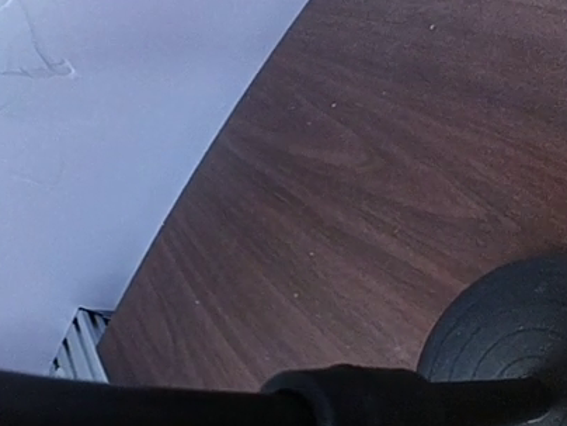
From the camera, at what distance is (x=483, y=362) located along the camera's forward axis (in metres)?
0.174

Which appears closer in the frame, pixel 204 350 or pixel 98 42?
pixel 204 350

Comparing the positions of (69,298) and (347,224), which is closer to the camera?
(347,224)

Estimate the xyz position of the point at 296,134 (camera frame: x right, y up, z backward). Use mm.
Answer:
(9, 56, -338)

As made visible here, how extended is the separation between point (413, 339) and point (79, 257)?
36.4 centimetres

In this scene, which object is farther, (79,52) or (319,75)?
(79,52)

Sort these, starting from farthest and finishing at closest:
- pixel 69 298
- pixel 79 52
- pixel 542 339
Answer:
1. pixel 69 298
2. pixel 79 52
3. pixel 542 339

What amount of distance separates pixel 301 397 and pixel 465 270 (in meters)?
0.164

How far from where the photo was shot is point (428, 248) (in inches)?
9.15

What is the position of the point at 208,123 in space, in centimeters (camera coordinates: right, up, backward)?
(-7.5, 9.0, -46.9)

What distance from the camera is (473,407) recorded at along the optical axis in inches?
4.16

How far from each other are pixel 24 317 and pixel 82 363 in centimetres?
8.5

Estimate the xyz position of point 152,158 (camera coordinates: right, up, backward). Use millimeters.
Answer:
(-129, 55, -456)

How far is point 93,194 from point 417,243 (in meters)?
0.326

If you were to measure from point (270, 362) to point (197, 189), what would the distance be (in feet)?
0.589

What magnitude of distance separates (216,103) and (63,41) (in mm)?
163

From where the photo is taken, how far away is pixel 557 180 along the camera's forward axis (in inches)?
7.76

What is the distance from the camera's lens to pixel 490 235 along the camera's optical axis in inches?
8.34

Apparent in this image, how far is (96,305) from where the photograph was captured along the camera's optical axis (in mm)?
491

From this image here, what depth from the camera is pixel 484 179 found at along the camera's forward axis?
0.225 meters

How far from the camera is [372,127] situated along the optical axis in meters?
0.290

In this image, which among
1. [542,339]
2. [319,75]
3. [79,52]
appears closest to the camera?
[542,339]

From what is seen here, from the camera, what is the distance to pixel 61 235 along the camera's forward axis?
43.9 centimetres
